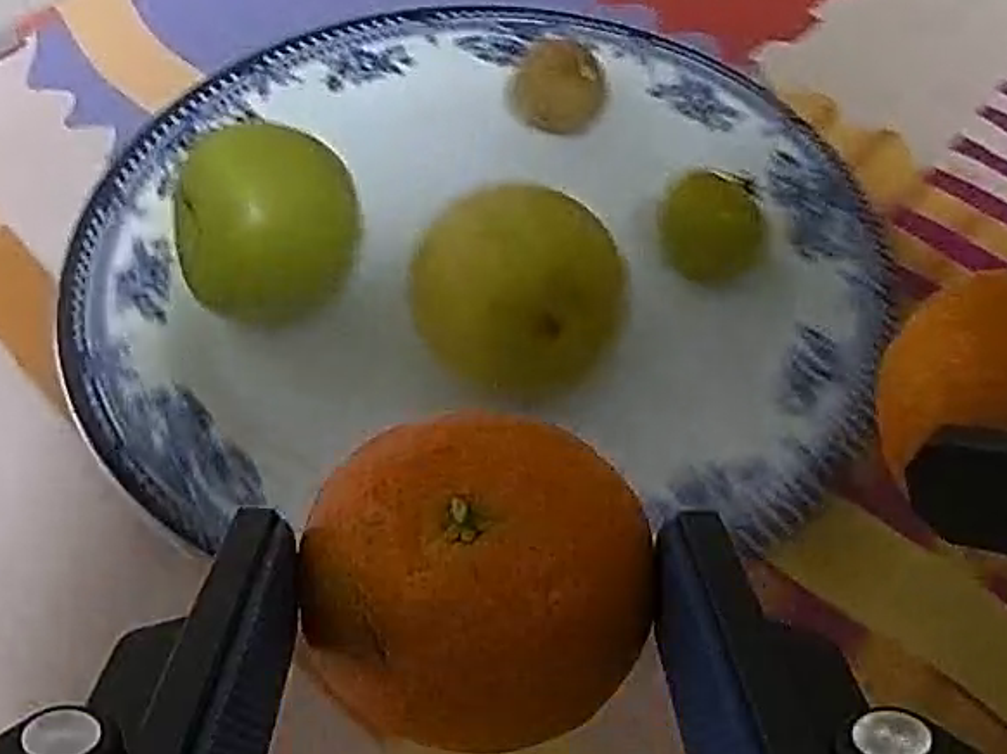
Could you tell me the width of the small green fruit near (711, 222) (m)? approx. 0.029 m
